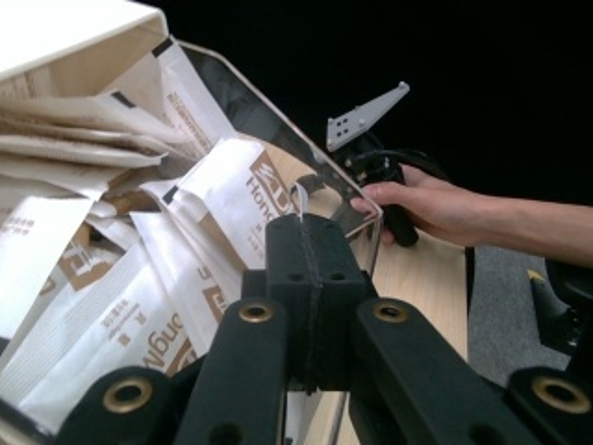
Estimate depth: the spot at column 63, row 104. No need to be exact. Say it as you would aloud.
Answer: Twelve centimetres
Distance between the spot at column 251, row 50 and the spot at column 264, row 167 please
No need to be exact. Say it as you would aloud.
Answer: Fifty centimetres
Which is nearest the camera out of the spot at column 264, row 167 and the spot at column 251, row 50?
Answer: The spot at column 264, row 167
